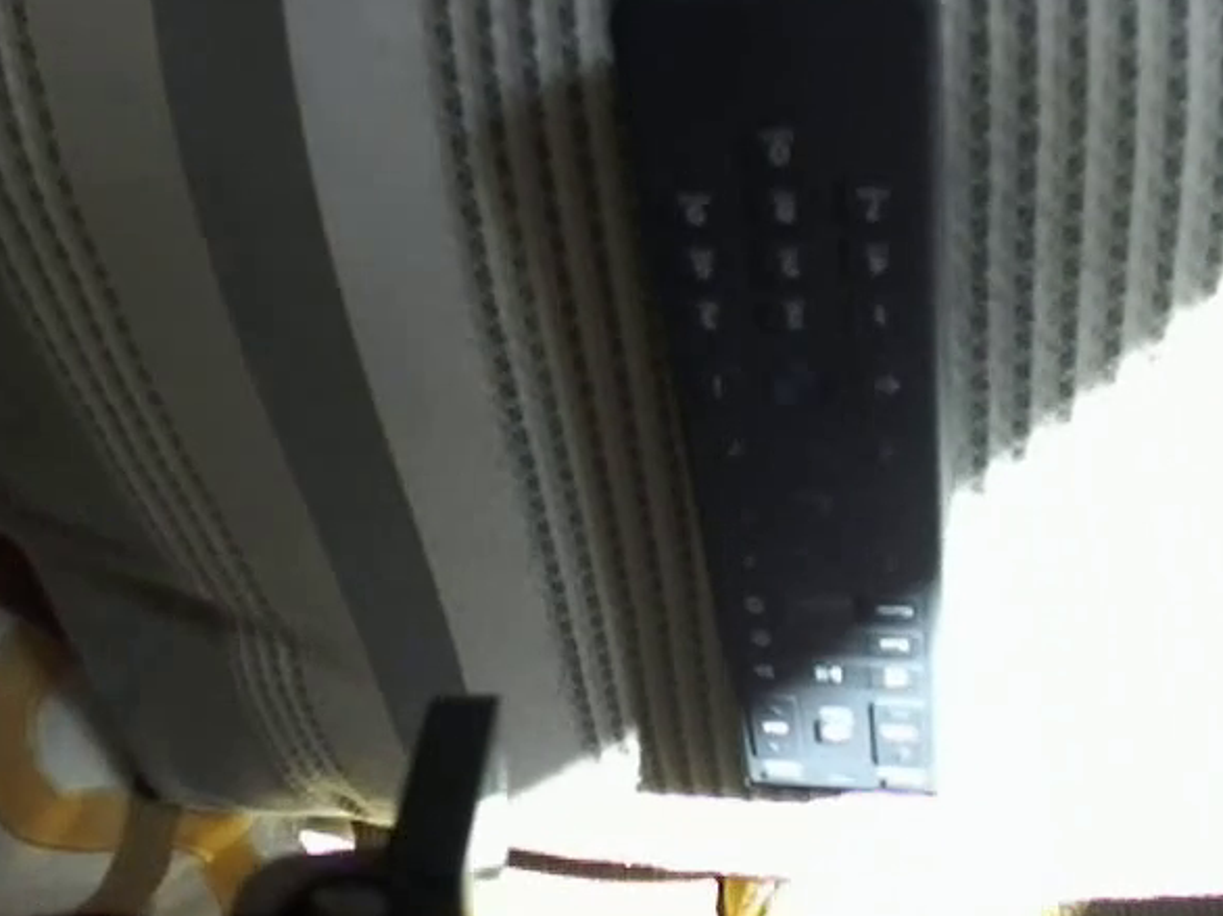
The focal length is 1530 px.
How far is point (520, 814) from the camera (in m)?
0.388
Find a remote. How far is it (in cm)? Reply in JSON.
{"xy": [769, 59], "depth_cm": 21.0}
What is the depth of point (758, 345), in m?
0.240
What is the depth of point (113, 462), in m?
0.312
